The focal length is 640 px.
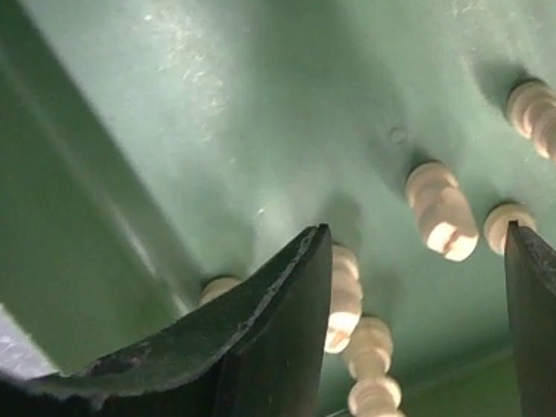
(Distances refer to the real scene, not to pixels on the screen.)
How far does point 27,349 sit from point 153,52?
0.358 feet

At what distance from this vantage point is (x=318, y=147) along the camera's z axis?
0.639 ft

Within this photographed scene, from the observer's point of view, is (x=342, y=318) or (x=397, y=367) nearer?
(x=342, y=318)

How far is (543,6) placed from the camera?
17.2 centimetres

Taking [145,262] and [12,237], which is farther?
[145,262]

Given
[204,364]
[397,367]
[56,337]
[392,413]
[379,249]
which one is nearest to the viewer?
[204,364]

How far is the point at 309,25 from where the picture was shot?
0.178 m

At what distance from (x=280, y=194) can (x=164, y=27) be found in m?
0.059

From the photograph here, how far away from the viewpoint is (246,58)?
7.20 inches

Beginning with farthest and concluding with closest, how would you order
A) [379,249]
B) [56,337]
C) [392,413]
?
[379,249], [392,413], [56,337]

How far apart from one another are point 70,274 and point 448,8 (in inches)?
4.82

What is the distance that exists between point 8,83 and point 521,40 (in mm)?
141

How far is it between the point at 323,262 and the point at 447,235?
48 mm

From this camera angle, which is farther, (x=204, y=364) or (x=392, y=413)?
(x=392, y=413)

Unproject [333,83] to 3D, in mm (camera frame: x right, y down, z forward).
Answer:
(16, -36, 185)

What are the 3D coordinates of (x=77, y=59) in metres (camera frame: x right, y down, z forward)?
(-0.052, -0.040, 0.185)

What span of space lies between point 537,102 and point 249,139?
0.086 m

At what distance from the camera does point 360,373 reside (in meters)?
0.207

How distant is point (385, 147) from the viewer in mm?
194

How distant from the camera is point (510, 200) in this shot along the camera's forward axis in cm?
20.1

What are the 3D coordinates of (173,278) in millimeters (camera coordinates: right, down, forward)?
(-31, 22, 215)

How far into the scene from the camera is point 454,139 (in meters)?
0.192

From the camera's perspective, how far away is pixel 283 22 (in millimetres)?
178
